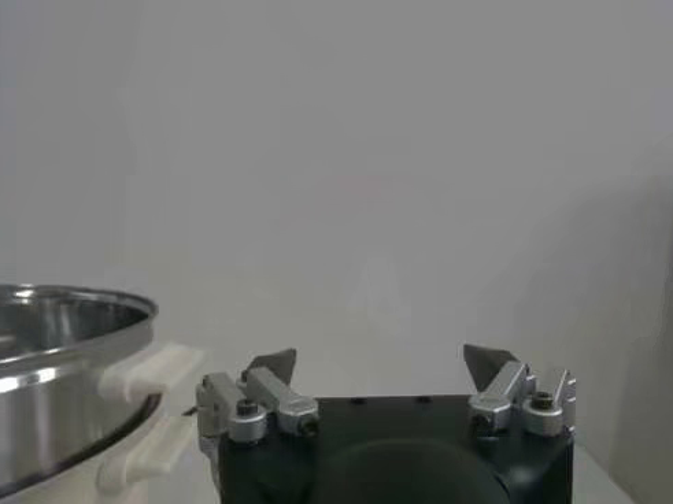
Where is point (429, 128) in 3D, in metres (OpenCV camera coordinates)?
(0.128, -0.169, 0.611)

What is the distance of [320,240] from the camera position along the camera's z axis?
641 millimetres

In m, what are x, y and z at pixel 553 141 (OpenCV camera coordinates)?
(0.297, -0.151, 0.598)

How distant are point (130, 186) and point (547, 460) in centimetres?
65.0

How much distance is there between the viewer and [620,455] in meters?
0.615

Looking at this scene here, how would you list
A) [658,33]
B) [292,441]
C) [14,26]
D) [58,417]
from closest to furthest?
1. [292,441]
2. [58,417]
3. [658,33]
4. [14,26]

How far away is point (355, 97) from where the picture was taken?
2.027 ft

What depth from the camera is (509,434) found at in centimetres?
14.1

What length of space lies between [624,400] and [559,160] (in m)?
0.356

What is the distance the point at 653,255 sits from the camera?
597 millimetres

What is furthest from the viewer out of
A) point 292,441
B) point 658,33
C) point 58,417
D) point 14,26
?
point 14,26

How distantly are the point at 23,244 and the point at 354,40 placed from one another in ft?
1.792

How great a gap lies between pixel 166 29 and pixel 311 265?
1.229 ft

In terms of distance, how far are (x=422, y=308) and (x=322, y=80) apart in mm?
344

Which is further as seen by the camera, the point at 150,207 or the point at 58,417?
the point at 150,207

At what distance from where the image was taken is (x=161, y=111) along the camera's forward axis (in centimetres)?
64.2

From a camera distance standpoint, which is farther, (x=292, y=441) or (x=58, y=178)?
(x=58, y=178)

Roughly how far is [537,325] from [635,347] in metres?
0.144

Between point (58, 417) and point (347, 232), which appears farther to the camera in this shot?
point (347, 232)

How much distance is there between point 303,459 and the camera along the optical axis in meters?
0.131

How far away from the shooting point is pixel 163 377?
0.319 metres

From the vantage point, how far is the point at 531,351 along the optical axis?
62.2 cm

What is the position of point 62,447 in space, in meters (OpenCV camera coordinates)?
(-0.159, 0.114, 0.272)
